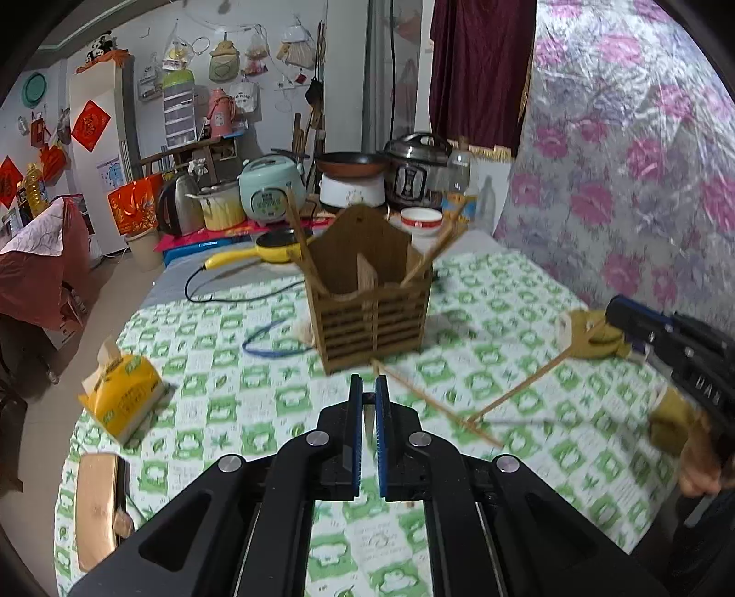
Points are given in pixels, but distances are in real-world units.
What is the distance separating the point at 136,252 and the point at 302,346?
181.4 centimetres

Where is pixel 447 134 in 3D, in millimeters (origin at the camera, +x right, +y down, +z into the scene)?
(312, -712, 931)

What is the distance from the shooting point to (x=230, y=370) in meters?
0.359

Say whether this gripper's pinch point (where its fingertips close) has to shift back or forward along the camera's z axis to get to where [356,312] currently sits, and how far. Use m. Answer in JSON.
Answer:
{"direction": "forward", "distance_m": 0.195}

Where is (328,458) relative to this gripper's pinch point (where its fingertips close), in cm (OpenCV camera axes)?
(-1.2, 0.8, -5.6)

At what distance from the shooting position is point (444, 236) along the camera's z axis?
0.278 m

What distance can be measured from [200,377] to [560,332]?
570mm

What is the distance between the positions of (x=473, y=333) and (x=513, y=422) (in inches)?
6.57

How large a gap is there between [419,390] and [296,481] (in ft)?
0.977

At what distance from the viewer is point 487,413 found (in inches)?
12.03

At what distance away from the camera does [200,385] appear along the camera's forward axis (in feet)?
1.089

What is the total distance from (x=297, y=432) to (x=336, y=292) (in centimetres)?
18.0

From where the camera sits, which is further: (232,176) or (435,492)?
(232,176)

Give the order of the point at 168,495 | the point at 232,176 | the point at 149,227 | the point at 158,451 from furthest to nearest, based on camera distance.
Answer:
the point at 232,176, the point at 149,227, the point at 158,451, the point at 168,495

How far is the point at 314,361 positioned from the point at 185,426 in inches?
7.87

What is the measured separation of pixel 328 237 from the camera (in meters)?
0.322

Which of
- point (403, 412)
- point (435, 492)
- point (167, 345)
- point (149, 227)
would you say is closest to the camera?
point (435, 492)

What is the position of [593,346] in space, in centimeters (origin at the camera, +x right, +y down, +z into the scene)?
(36.4, 5.5, 35.1)

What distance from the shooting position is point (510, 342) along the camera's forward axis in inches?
15.98

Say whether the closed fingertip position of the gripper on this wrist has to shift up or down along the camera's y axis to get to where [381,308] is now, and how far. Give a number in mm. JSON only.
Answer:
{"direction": "up", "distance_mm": 41}

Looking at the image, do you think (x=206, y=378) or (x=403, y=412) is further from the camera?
(x=206, y=378)

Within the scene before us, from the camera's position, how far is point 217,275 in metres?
0.604

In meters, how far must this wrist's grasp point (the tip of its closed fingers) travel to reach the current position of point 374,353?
0.244

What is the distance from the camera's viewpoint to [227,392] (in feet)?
1.073

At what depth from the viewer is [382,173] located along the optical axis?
87.4cm

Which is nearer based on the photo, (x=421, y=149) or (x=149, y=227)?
(x=421, y=149)

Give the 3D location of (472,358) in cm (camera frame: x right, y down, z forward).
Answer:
(14.8, 6.4, 38.2)
